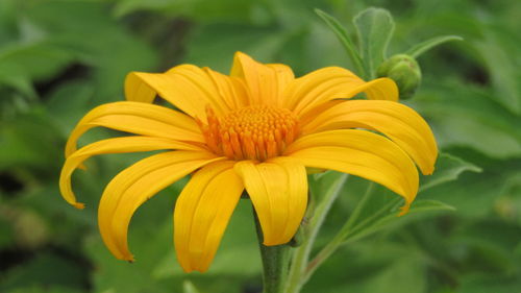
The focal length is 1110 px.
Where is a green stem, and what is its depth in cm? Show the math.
Position in the image: (340, 234)
Edge pixels: (306, 277), (373, 184)
Apparent span = √((373 - 306)² + (277 - 184)²) = 115 px
Real span ≈ 3.5 cm
Distance = focal length × real span / apparent span = 1110 × 3.5 / 115 = 33.8 cm
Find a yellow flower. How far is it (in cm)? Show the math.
Position in the image: (247, 146)
Edge pixels: (63, 171), (428, 127)
Apparent span = √((428 - 63)² + (171 - 127)²) = 368 px
Real span ≈ 10.4 cm
Distance = focal length × real span / apparent span = 1110 × 10.4 / 368 = 31.4 cm
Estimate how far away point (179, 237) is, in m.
0.29
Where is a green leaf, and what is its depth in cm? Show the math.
Position in the image: (394, 218)
Edge pixels: (345, 238), (451, 205)
Apparent span = √((451 - 345)² + (238 - 205)²) = 111 px
Real span ≈ 3.4 cm
Distance = focal length × real span / apparent span = 1110 × 3.4 / 111 = 34.0 cm
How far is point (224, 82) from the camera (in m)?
0.35
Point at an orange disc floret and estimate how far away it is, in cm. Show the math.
Position in the image: (250, 131)
Edge pixels: (204, 136), (298, 129)
Apparent span = √((298 - 204)² + (136 - 129)²) = 94 px
Real span ≈ 2.8 cm
Distance = focal length × real span / apparent span = 1110 × 2.8 / 94 = 33.1 cm
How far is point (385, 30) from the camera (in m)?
0.36
